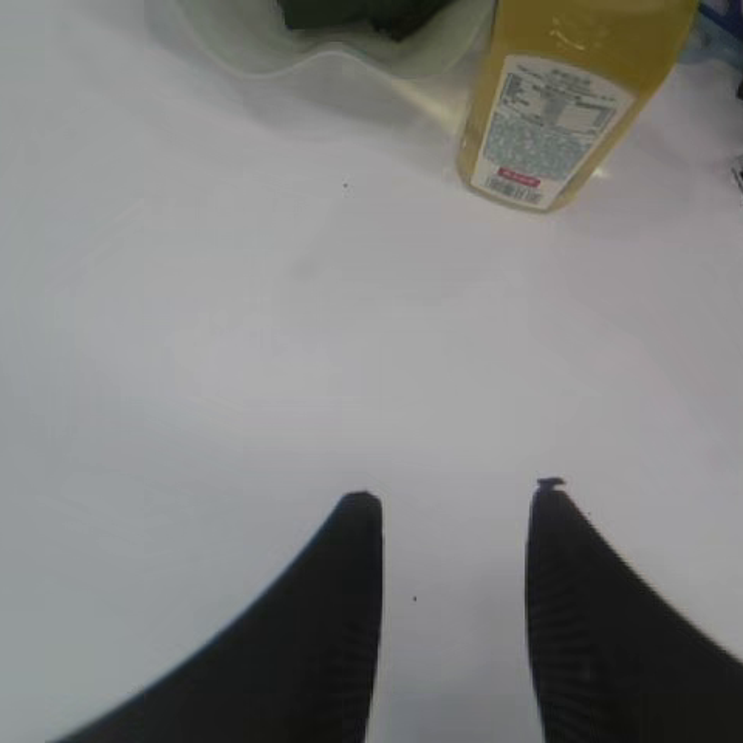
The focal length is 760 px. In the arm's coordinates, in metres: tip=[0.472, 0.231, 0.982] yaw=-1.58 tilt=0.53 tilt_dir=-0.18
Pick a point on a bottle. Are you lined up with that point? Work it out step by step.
Bottle: at (573, 68)
Going straight down, the gripper lands at: (399, 491)
Offset right in the image: about 0.045 m
Offset up in the image: about 0.131 m
Image right, in the arm's axes = (cos(yaw), sin(yaw)) = (cos(-1.58), sin(-1.58)) = (-0.009, -1.000)
Image up, in the arm's axes = (-sin(yaw), cos(yaw)) = (1.000, -0.009)
Move = offset right * image right + offset up * image up = 0.045 * (-0.009, -1.000) + 0.131 * (1.000, -0.009) = (0.131, -0.046) m
Target = tip + move = (0.472, 0.231) + (0.131, -0.046) = (0.603, 0.185) m
Distance to move = sqrt(0.131^2 + (-0.046)^2) = 0.139 m
Lined up (within 0.02 m)? 0.139 >= 0.02, so no
